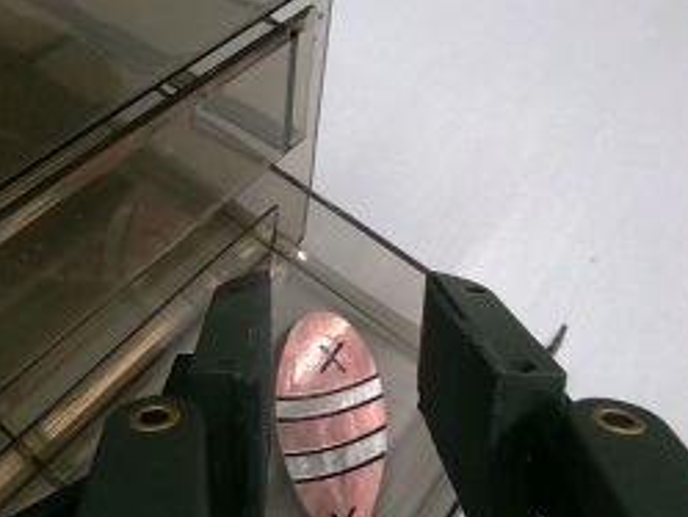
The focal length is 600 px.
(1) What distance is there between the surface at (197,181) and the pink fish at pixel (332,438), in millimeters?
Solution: Just about 53mm.
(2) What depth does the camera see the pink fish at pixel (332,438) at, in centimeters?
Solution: It's 11cm away.
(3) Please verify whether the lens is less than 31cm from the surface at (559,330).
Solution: Yes
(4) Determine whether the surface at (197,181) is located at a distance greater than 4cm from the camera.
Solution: Yes
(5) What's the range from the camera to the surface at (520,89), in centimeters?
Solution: Roughly 21cm from the viewpoint.
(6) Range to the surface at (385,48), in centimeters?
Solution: Roughly 22cm.
